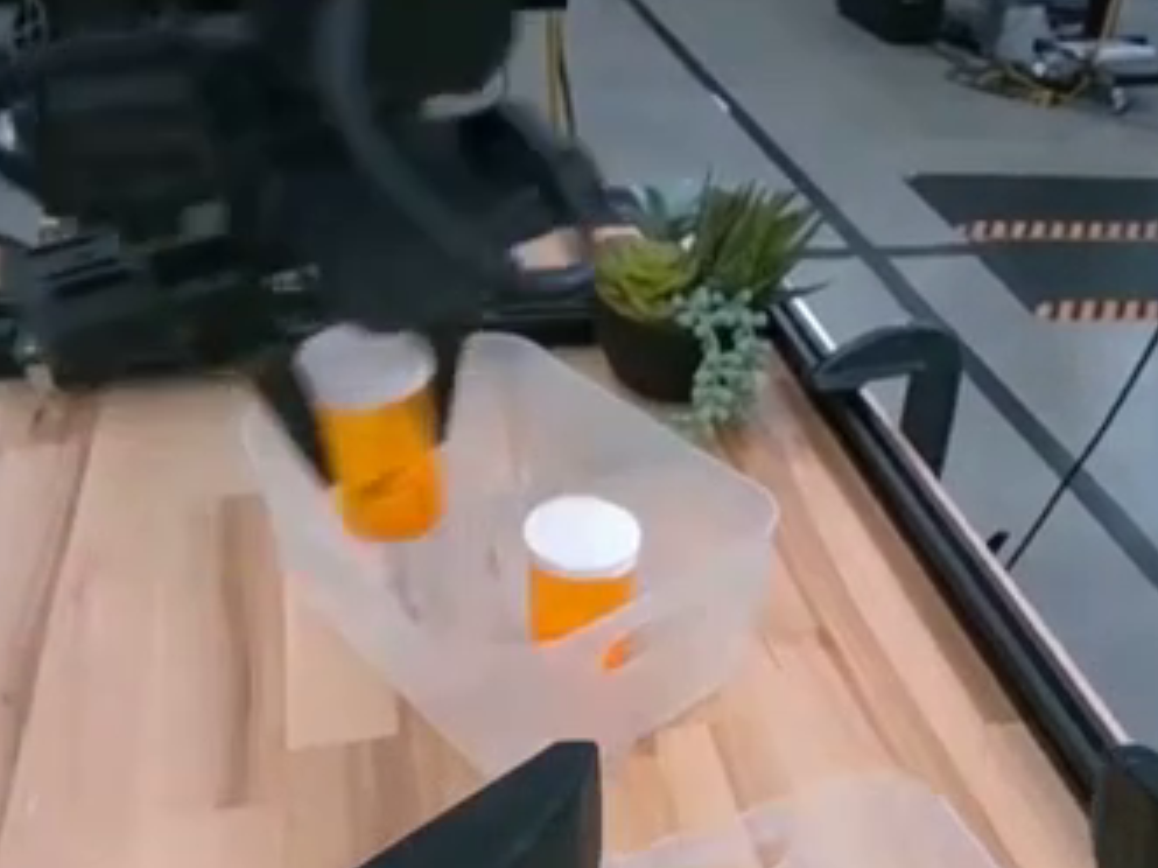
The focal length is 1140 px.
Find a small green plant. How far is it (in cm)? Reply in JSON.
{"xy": [641, 271], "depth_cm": 63.0}
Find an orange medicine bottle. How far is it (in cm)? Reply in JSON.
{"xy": [362, 369], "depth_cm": 35.1}
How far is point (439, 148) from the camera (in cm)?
28.0
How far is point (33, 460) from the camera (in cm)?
55.8
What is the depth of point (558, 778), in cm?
9.5
